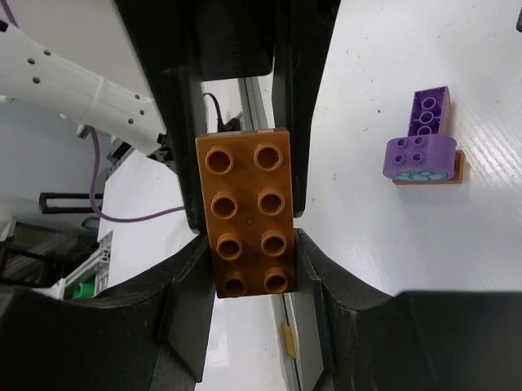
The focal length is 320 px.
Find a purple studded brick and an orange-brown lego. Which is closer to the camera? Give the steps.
Purple studded brick: pixel (432, 103), depth ≈ 32.4 cm
Orange-brown lego: pixel (245, 175), depth ≈ 11.2 cm
Comparison: 11.2 < 32.4
Closer to the camera: orange-brown lego
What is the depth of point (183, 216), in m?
0.62
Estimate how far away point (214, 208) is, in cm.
11.2
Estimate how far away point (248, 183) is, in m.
0.11
